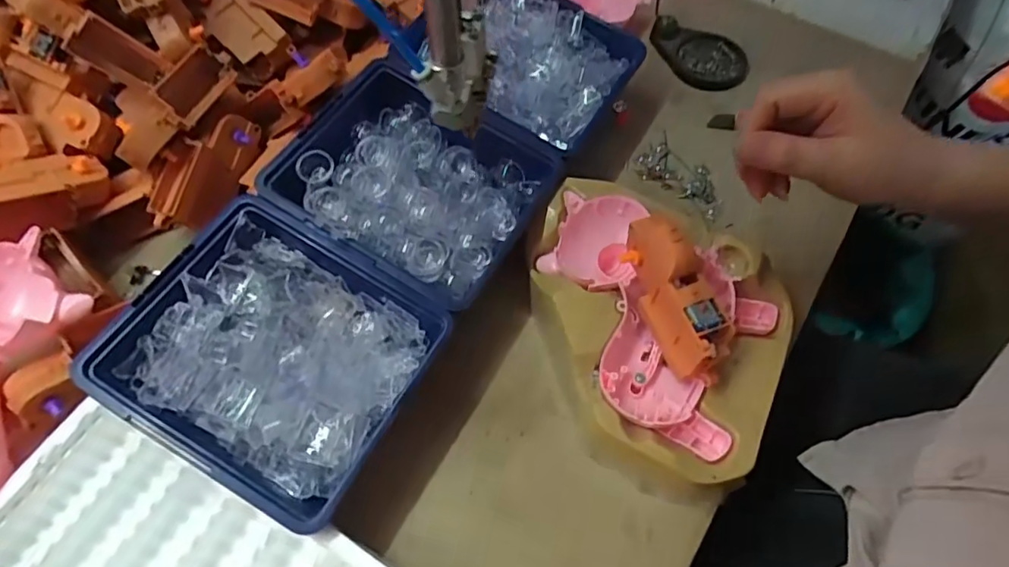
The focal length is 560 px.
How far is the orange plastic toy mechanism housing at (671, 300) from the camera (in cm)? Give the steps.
Edge pixels: (633, 221), (713, 384)
True size ≈ 10.9 cm
Size in pixels = √((713 - 633)² + (384 - 221)²) = 182 px
Distance from the camera = focal length · true size / size in pixels = 560 · 10.9 / 182 = 33.5 cm
